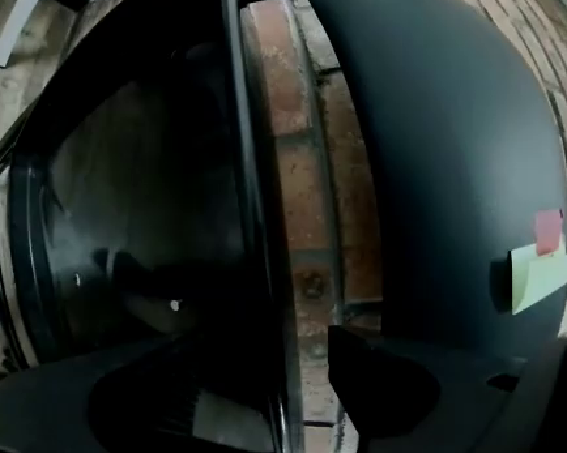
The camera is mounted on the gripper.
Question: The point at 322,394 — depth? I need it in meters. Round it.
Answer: Looks like 0.19 m.

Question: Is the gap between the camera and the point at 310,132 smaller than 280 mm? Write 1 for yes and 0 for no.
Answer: 1

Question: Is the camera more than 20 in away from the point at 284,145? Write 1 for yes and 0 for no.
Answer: 0

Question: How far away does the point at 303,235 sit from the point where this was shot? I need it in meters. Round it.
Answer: I'd say 0.19 m.

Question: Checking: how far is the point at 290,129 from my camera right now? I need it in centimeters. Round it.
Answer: Roughly 18 cm from the viewpoint.

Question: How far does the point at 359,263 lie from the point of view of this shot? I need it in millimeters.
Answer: Depth: 178 mm.

